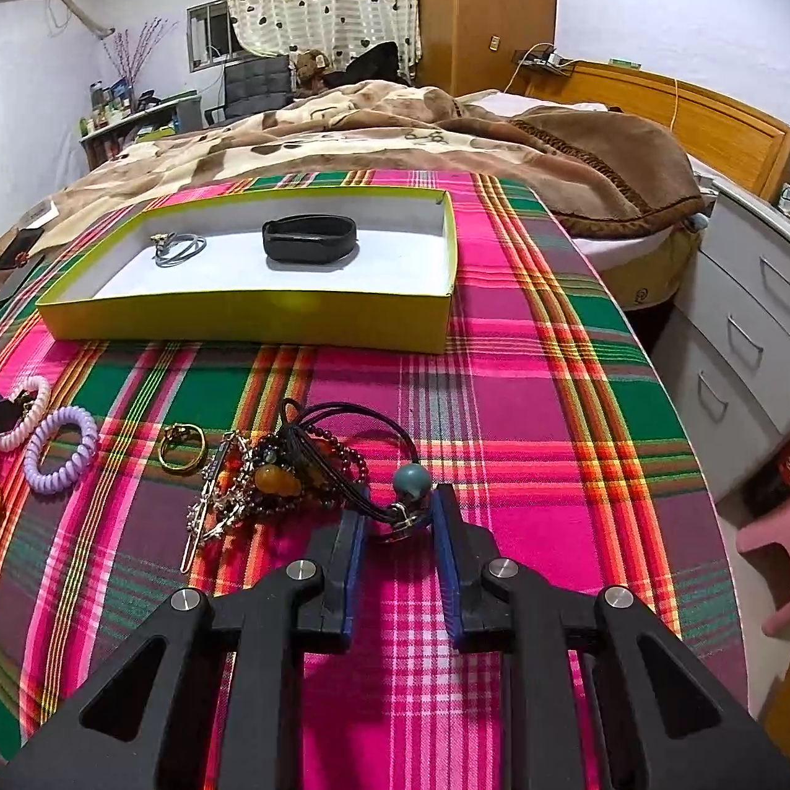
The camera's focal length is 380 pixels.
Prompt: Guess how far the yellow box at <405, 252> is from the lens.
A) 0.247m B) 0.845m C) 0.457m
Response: A)

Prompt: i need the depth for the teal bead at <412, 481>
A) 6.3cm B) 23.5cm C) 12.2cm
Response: C)

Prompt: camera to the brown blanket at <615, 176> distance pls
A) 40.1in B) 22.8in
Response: B)

